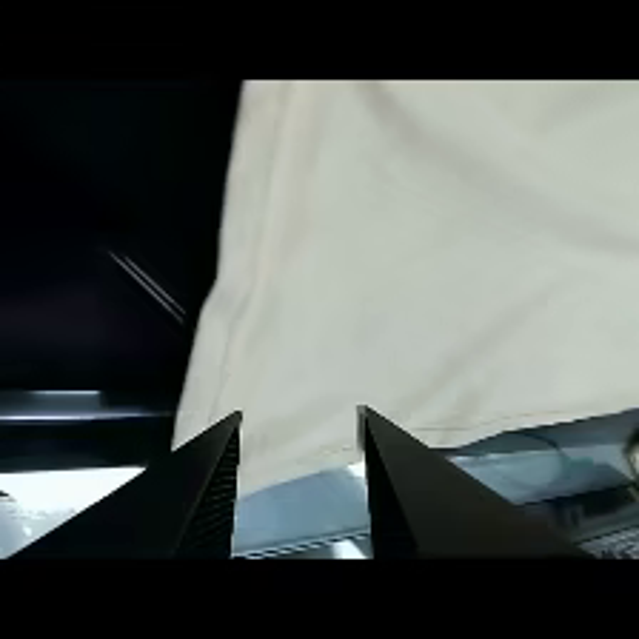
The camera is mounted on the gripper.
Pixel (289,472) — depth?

28.2 cm

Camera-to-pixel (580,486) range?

47.0 cm

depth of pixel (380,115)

22.3 cm

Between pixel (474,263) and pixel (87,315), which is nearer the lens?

pixel (87,315)

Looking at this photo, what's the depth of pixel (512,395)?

36.0 cm

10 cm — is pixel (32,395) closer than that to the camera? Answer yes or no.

no

